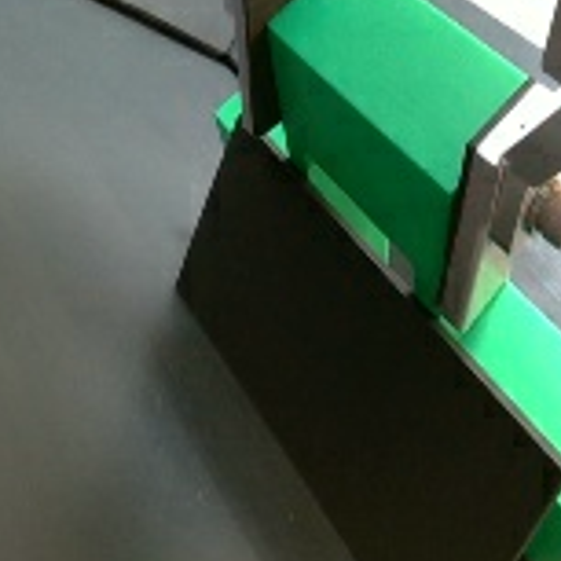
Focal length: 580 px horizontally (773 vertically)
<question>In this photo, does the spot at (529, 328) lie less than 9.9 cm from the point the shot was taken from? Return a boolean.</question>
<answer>False</answer>
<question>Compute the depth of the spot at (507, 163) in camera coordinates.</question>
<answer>10.0 cm</answer>
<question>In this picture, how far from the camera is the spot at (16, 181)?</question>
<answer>18.8 cm</answer>
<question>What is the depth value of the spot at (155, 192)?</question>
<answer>24.1 cm</answer>
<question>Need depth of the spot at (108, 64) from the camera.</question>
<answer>33.1 cm</answer>
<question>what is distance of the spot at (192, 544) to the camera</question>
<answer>12.1 cm</answer>
